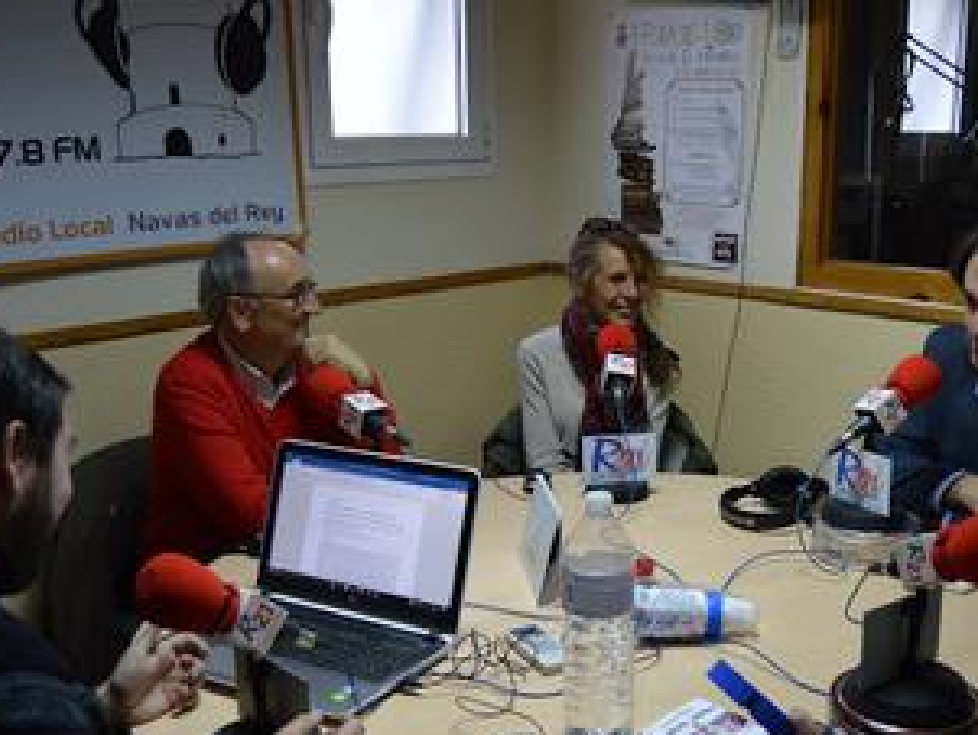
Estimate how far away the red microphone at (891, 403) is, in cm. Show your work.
Edges: (828, 454), (929, 357)
Real span across the line of sight ≈ 24.5 cm
Span in the image = √((929 - 828)² + (454 - 357)²) = 140 px
Focal length ≈ 1190 px
Depth = focal length × real span / span in the image = 1190 × 24.5 / 140 = 208.2 cm
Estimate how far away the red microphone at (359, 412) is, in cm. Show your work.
Edges: (298, 381), (406, 445)
Real span across the line of sight ≈ 23.5 cm
Span in the image = √((406 - 298)² + (445 - 381)²) = 126 px
Depth = focal length × real span / span in the image = 1190 × 23.5 / 126 = 221.9 cm
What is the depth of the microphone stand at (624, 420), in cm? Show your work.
Edges: (621, 378), (629, 504)
Real span across the line of sight ≈ 25.7 cm
Span in the image = √((629 - 621)² + (504 - 378)²) = 126 px
Depth = focal length × real span / span in the image = 1190 × 25.7 / 126 = 242.7 cm
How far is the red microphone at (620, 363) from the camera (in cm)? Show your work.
Edges: (615, 321), (618, 396)
Real span across the line of sight ≈ 15.9 cm
Span in the image = √((618 - 615)² + (396 - 321)²) = 75 px
Depth = focal length × real span / span in the image = 1190 × 15.9 / 75 = 252.3 cm
